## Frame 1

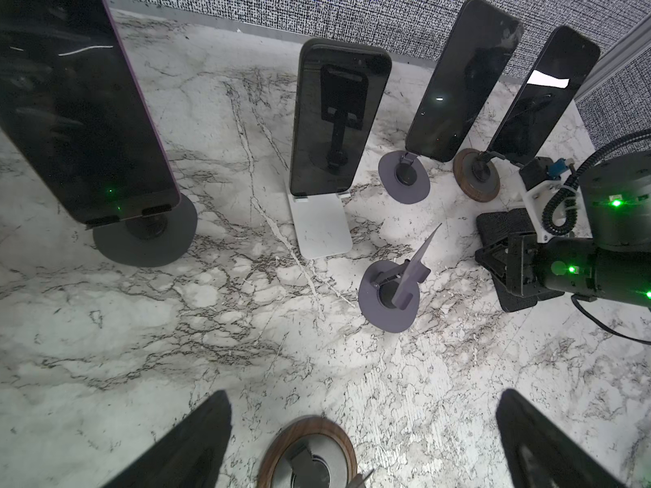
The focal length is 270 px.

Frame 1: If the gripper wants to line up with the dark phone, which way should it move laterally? right
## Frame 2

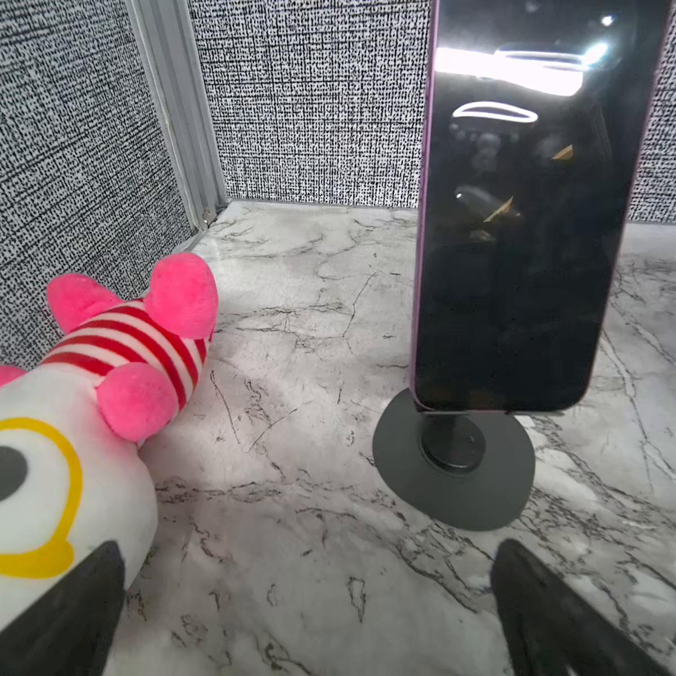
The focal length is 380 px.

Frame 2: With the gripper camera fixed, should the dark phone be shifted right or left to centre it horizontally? left
